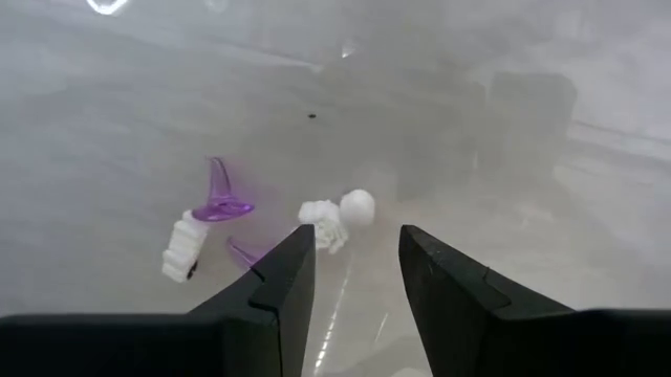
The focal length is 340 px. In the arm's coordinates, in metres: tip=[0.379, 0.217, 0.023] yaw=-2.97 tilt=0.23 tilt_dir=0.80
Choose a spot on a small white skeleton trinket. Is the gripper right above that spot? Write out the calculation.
Small white skeleton trinket: at (338, 218)
Spot straight below the gripper: (372, 214)
Error right in the picture ~ -0.013 m
Error up in the picture ~ -0.003 m
Picture right, in the arm's axes = (cos(yaw), sin(yaw)) = (cos(-2.97), sin(-2.97)) = (-0.985, -0.171)
Picture up, in the arm's axes = (-sin(yaw), cos(yaw)) = (0.171, -0.985)
Move = error right * picture right + error up * picture up = -0.013 * (-0.985, -0.171) + (-0.003) * (0.171, -0.985) = (0.012, 0.005) m
Target = tip + move = (0.379, 0.217) + (0.012, 0.005) = (0.391, 0.222) m
Distance to move = sqrt(0.012**2 + 0.005**2) = 0.013 m
Lined up (within 0.02 m)? 0.013 < 0.02, so yes
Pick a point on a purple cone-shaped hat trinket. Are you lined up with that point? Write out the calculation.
Purple cone-shaped hat trinket: at (218, 196)
Spot straight below the gripper: (372, 214)
Error right in the picture ~ -0.059 m
Error up in the picture ~ 0.002 m
Picture right, in the arm's axes = (cos(yaw), sin(yaw)) = (cos(-2.97), sin(-2.97)) = (-0.985, -0.171)
Picture up, in the arm's axes = (-sin(yaw), cos(yaw)) = (0.171, -0.985)
Move = error right * picture right + error up * picture up = -0.059 * (-0.985, -0.171) + 0.002 * (0.171, -0.985) = (0.058, 0.008) m
Target = tip + move = (0.379, 0.217) + (0.058, 0.008) = (0.437, 0.225) m
Distance to move = sqrt(0.058**2 + 0.008**2) = 0.059 m
Lined up (within 0.02 m)? 0.059 >= 0.02, so no
